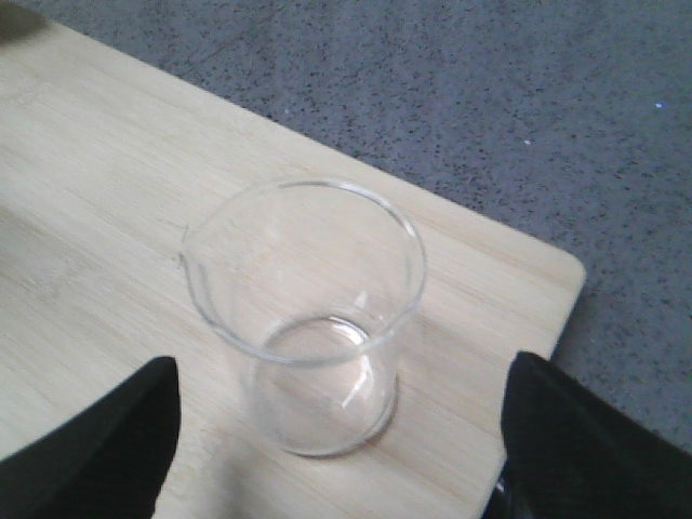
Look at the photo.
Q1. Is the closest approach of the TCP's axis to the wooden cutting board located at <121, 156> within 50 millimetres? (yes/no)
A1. no

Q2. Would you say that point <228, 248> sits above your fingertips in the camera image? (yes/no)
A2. yes

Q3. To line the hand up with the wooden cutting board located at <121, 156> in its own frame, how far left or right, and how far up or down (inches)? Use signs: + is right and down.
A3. -3.6, -1.2

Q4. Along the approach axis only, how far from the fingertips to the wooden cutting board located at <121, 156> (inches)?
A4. 4.7

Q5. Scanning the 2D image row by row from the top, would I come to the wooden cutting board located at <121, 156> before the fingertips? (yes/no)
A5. yes

